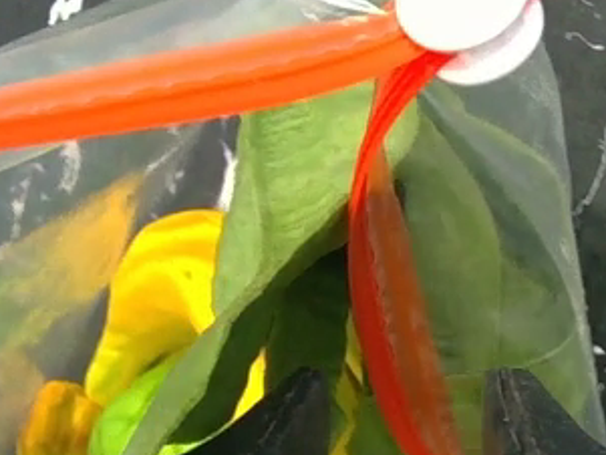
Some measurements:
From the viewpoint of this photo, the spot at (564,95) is 0.281m away.
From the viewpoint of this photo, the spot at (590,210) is 0.271m away.
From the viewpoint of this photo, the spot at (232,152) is 0.352m away.
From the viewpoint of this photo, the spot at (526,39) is 0.104m away.
